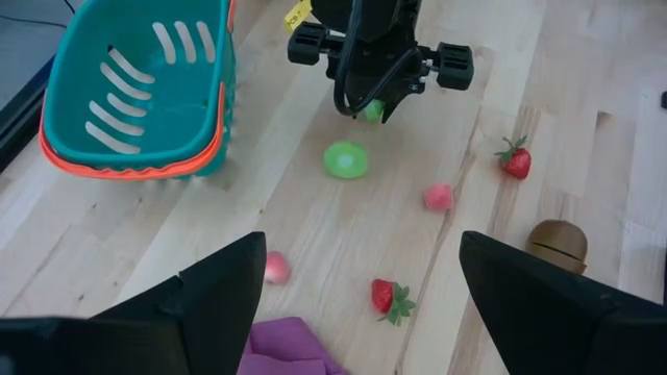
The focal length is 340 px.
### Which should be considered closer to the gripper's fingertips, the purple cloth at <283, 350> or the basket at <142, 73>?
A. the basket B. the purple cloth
B. the purple cloth

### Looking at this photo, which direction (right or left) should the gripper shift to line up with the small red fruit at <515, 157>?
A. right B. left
A. right

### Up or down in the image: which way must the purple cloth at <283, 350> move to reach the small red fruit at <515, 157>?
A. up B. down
A. up

